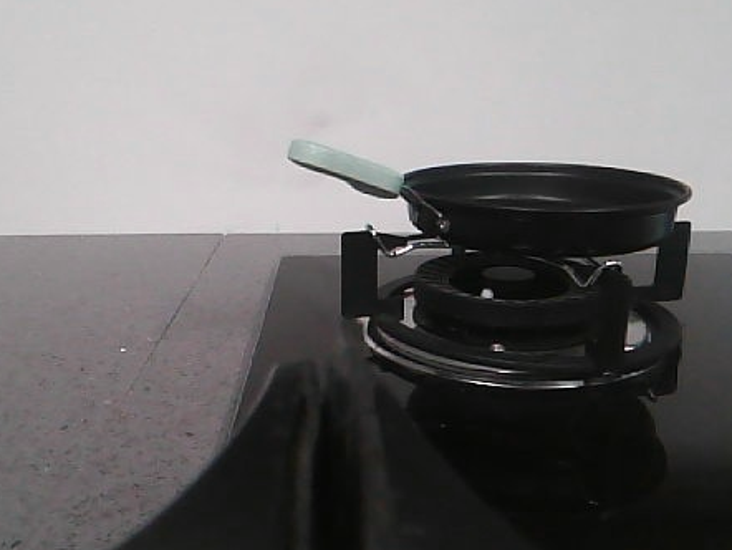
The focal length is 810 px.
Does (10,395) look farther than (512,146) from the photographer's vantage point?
No

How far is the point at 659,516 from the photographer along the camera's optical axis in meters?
0.310

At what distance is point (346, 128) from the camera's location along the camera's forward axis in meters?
0.724

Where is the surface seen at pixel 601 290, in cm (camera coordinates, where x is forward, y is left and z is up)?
(39.7, -11.3, -0.7)

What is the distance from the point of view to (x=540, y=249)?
394 millimetres

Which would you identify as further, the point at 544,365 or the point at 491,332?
the point at 491,332

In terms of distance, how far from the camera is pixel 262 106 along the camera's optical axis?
716mm

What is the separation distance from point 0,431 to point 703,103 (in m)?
0.625

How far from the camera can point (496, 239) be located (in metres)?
0.397

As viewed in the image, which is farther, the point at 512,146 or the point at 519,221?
the point at 512,146

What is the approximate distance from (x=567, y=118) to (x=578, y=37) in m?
0.070

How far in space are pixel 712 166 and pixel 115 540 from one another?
633 mm

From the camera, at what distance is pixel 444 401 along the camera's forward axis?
0.401 meters

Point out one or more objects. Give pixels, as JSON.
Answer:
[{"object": "pan", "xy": [549, 206]}]

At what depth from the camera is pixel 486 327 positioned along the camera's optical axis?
1.435 feet

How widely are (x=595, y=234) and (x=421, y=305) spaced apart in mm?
114

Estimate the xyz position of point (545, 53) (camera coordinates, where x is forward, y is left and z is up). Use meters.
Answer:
(0.709, -0.157, 0.193)

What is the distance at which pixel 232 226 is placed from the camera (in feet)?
2.461
